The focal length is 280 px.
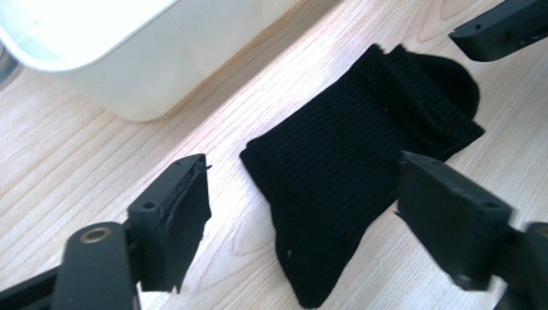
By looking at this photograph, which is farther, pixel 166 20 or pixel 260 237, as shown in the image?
pixel 260 237

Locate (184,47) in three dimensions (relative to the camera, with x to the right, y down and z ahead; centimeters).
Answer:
(-4.9, -5.9, 15.1)

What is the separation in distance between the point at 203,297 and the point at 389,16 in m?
0.23

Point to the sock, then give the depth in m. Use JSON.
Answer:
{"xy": [361, 160], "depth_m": 0.173}

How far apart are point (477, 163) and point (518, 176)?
26 millimetres

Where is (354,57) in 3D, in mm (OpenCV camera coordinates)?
(58, -71, 203)

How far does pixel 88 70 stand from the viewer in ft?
0.40

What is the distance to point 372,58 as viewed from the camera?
0.575 ft

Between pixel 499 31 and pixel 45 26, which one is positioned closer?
pixel 499 31

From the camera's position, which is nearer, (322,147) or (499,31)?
(499,31)

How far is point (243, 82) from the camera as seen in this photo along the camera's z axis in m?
0.20

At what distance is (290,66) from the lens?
20.1 centimetres

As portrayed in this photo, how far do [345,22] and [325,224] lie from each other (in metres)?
0.15

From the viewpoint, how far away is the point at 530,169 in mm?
179

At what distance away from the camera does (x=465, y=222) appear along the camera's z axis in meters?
0.07

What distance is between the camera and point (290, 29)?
0.689 feet

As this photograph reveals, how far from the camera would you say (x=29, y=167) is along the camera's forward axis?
18.2cm

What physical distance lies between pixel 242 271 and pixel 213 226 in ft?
0.10
